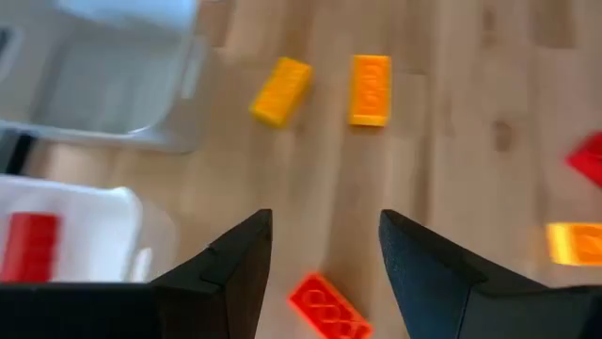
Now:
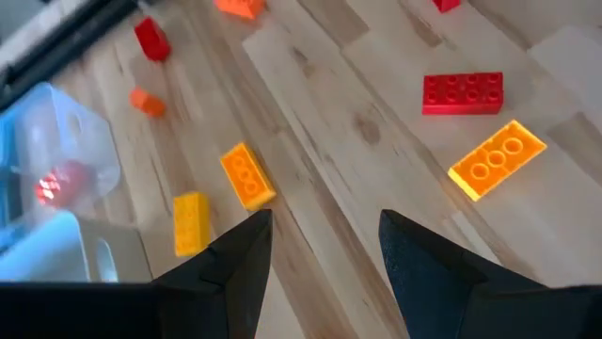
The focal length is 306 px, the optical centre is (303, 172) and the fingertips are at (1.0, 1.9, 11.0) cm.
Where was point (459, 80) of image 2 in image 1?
out of view
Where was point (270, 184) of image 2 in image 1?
[390, 112]
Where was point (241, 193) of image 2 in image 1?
[355, 100]
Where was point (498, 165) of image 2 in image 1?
out of view
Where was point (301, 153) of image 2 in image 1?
[428, 110]
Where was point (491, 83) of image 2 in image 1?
out of view
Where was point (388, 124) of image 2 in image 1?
[527, 145]
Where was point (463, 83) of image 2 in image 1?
out of view
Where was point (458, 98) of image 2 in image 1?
out of view
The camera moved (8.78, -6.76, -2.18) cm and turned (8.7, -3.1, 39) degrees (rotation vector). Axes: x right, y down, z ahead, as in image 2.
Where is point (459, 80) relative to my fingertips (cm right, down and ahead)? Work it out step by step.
In image 1: out of view, so can't triangulate
Depth ≈ 26.5 cm
Right of the camera ≈ 13.7 cm
Down from the camera ≈ -8.0 cm
From the fingertips = (right, down, depth) - fingertips = (13.7, -8.0, 26.5) - (1.0, 1.9, 11.0) = (12.7, -9.9, 15.5) cm
Between the fingers? no
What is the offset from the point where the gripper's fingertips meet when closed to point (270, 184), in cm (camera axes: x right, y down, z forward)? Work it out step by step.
In image 1: (390, 112)
Lens distortion: small
Corrected for the turn = (390, 112) rotated by (-8.7, 3.1, -39) degrees = (363, 110)
Shift in x = 363 - 270 = 93 px
Pixels from centre = 363 - 303 = 60 px
Depth = (focal length * move right - pixels from centre * move ahead) / shift = (306 * 8.78 - 60 * (-2.18)) / 93 = (2686.68 - (-130.8)) / 93 = 2817.48 / 93 = 30.3 cm
Right of the camera = (x - centre x) * depth / focal length = (270 - 303) * 30.3 / 306 = -3.3 cm
Down from the camera = (y - centre y) * depth / focal length = (184 - 172) * 30.3 / 306 = 1.2 cm
From the fingertips = (right, down, depth) - fingertips = (-3.3, 1.2, 30.3) - (1.0, 1.9, 11.0) = (-4.3, -0.7, 19.3) cm
Between the fingers? no
